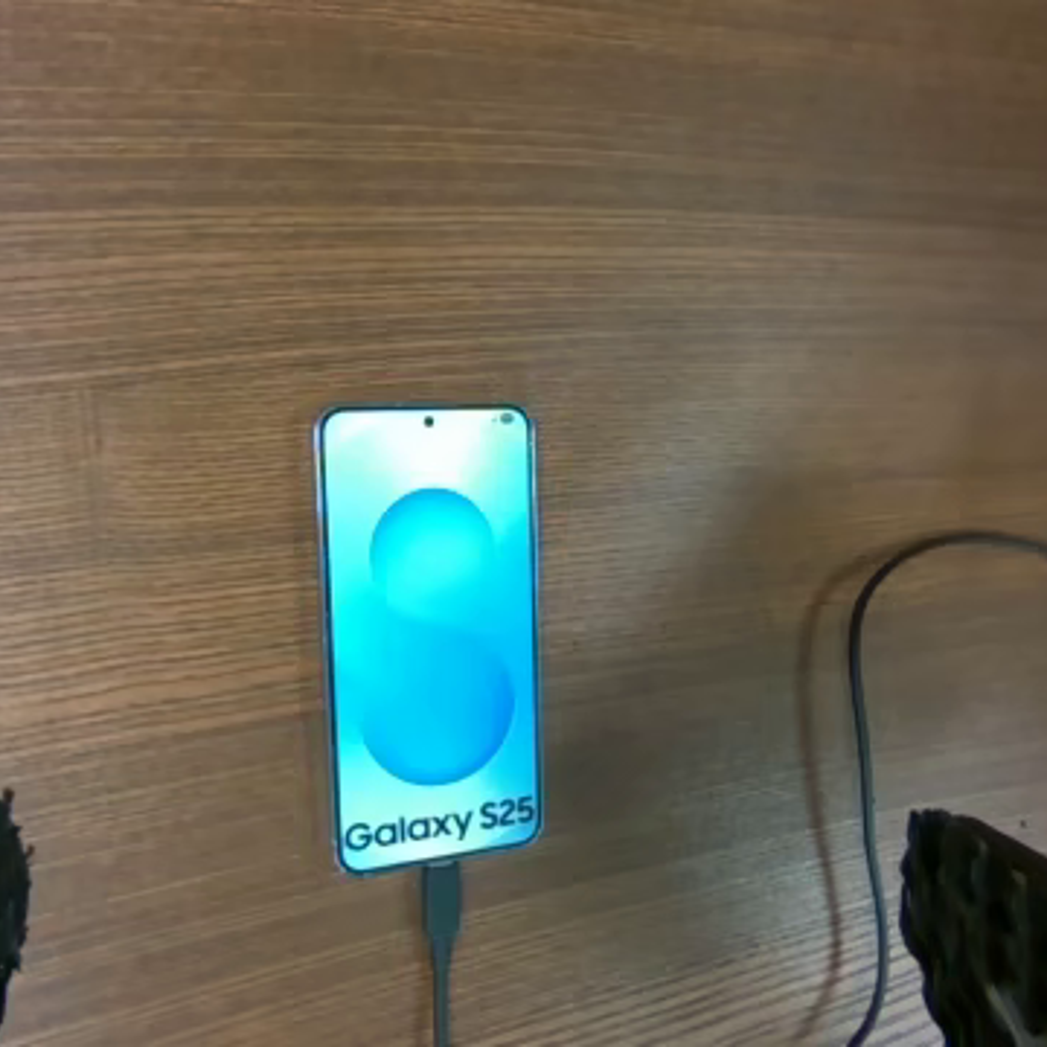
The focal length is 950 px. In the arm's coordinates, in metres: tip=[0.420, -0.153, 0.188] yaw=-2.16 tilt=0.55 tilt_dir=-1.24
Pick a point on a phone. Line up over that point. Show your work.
Phone: pixel (426, 466)
Where the gripper would land: (241, 619)
Error right in the image ≈ 0.055 m
Error up in the image ≈ 0.047 m
Image right, in the arm's axes = (cos(yaw), sin(yaw)) = (cos(-2.16), sin(-2.16)) = (-0.556, -0.831)
Image up, in the arm's axes = (-sin(yaw), cos(yaw)) = (0.831, -0.556)
Move = error right * image right + error up * image up = 0.055 * (-0.556, -0.831) + 0.047 * (0.831, -0.556) = (0.008, -0.072) m
New position = tip + move = (0.420, -0.153) + (0.008, -0.072) = (0.428, -0.225) m
Length of the move = sqrt(0.008^2 + (-0.072)^2) = 0.072 m
Lined up to begin with (within 0.02 m)? 0.072 >= 0.02, so no
